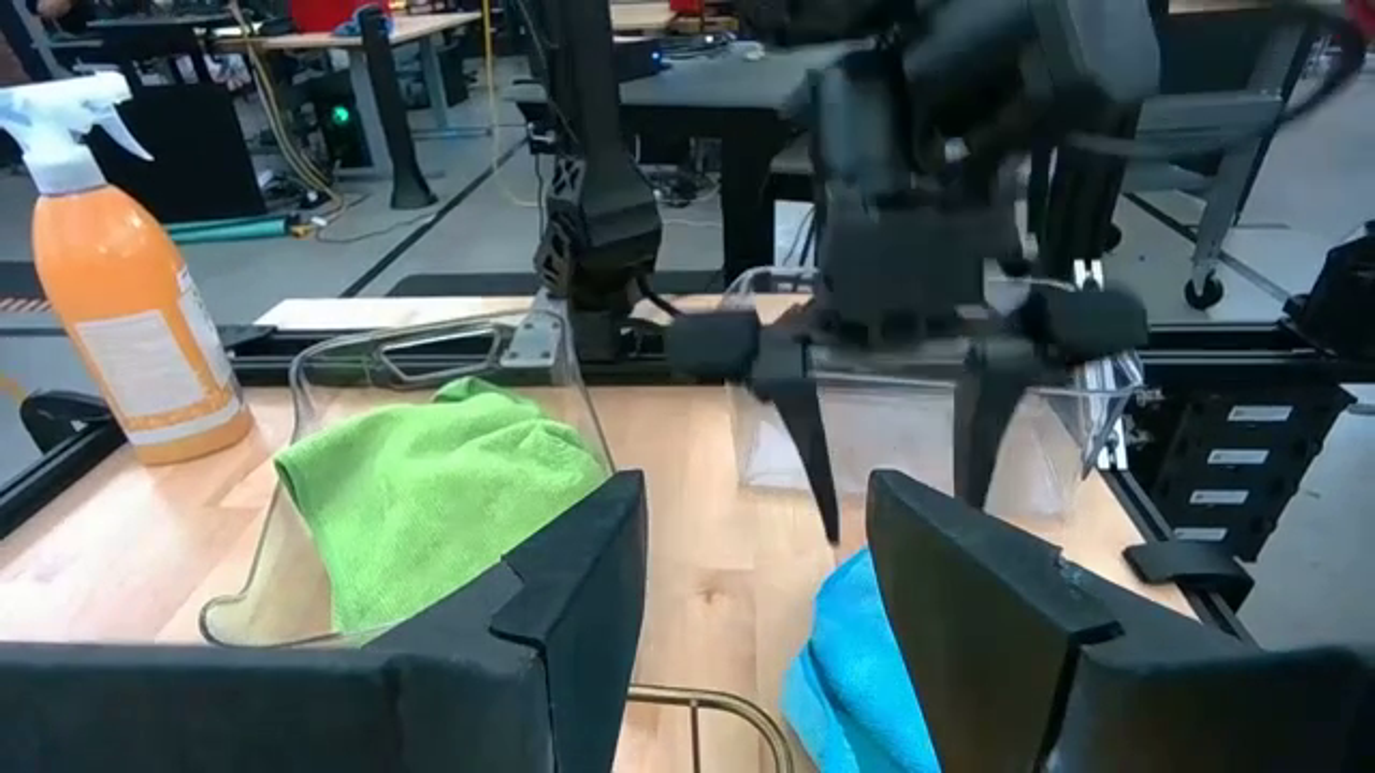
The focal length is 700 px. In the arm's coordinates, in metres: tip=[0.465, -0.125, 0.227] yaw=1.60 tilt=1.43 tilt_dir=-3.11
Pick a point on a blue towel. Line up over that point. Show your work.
Blue towel: pixel (851, 709)
Spot straight below the gripper: below the image
Gap right in the image ~ 0.053 m
Gap up in the image ~ 0.111 m
Image right, in the arm's axes = (cos(yaw), sin(yaw)) = (cos(1.60), sin(1.60)) = (-0.029, 1.000)
Image up, in the arm's axes = (-sin(yaw), cos(yaw)) = (-1.000, -0.029)
Move = gap right * image right + gap up * image up = 0.053 * (-0.029, 1.000) + 0.111 * (-1.000, -0.029) = (-0.113, 0.050) m
Goal = tip + move = (0.465, -0.125) + (-0.113, 0.050) = (0.352, -0.075) m
Distance to move = sqrt((-0.113)**2 + 0.050**2) = 0.124 m
Already lined up (within 0.02 m)? 0.124 >= 0.02, so no
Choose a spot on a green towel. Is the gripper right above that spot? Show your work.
Green towel: pixel (432, 482)
Spot straight below the gripper: below the image
Gap right in the image ~ -0.142 m
Gap up in the image ~ 0.194 m
Image right, in the arm's axes = (cos(yaw), sin(yaw)) = (cos(1.60), sin(1.60)) = (-0.029, 1.000)
Image up, in the arm's axes = (-sin(yaw), cos(yaw)) = (-1.000, -0.029)
Move = gap right * image right + gap up * image up = -0.142 * (-0.029, 1.000) + 0.194 * (-1.000, -0.029) = (-0.190, -0.148) m
Goal = tip + move = (0.465, -0.125) + (-0.190, -0.148) = (0.275, -0.273) m
Distance to move = sqrt((-0.190)**2 + (-0.148)**2) = 0.241 m
Lined up (within 0.02 m)? 0.241 >= 0.02, so no
